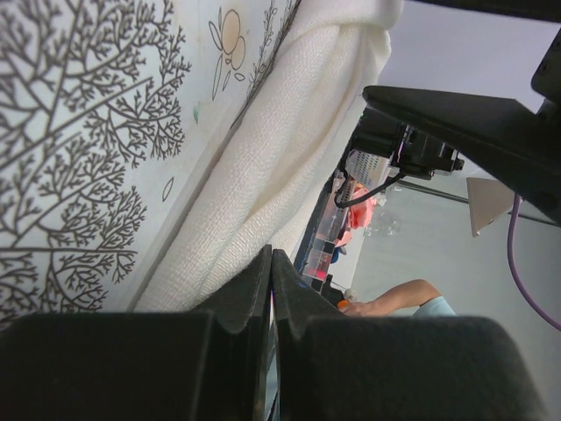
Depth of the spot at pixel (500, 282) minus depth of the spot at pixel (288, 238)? 2342 millimetres behind.
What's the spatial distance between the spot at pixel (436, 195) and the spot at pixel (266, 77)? approx 3051 millimetres
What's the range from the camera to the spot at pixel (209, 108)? It's 83 millimetres away.
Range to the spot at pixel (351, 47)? 137 millimetres, roughly.
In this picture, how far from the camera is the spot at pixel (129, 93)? Around 56 millimetres.
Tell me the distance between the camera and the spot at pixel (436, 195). 2846 millimetres, roughly.
